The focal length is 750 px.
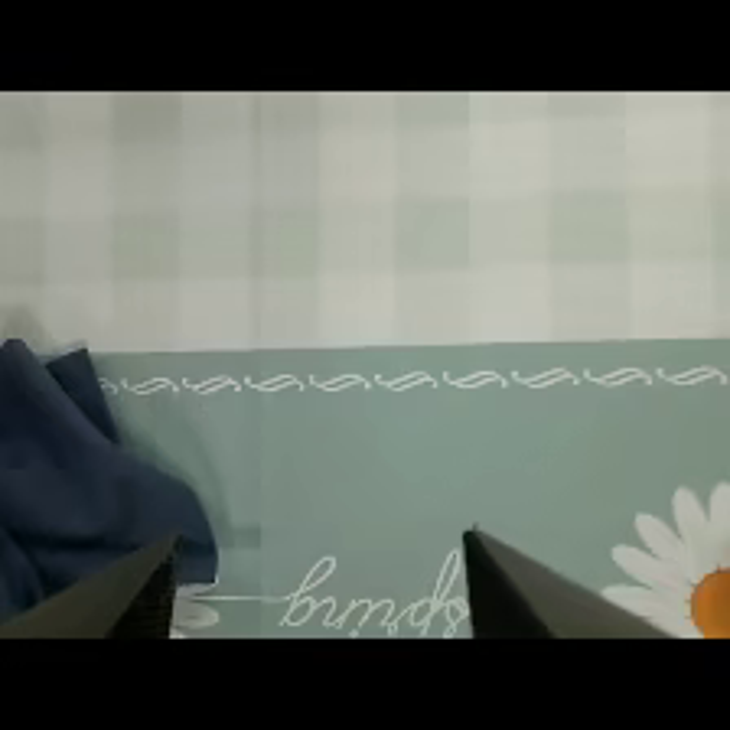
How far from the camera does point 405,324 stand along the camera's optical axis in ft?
1.321

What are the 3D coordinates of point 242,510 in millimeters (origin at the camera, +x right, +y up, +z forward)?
(-41, -57, 410)

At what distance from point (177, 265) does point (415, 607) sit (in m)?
0.229

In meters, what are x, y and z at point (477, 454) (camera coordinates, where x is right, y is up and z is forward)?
(0.084, -0.026, 0.393)

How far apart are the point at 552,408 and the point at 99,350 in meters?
0.252

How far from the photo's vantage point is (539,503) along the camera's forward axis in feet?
1.267

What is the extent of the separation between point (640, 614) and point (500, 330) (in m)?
0.160

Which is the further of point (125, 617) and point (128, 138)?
point (128, 138)

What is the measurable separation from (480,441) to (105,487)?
20.4 centimetres

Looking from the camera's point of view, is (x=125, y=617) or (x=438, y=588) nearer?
(x=125, y=617)

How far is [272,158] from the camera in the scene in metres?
0.420

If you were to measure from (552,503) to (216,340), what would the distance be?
200mm

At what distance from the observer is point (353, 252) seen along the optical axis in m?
0.409

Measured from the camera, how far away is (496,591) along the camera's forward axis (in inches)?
6.75

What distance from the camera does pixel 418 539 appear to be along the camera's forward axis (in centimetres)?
39.4

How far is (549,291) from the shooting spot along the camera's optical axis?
393 mm

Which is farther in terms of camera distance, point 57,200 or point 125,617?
point 57,200

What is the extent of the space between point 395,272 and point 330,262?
0.119 feet

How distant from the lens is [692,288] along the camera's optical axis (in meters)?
0.382

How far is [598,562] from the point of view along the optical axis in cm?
37.9

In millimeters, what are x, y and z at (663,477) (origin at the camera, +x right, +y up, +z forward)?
(175, -36, 378)
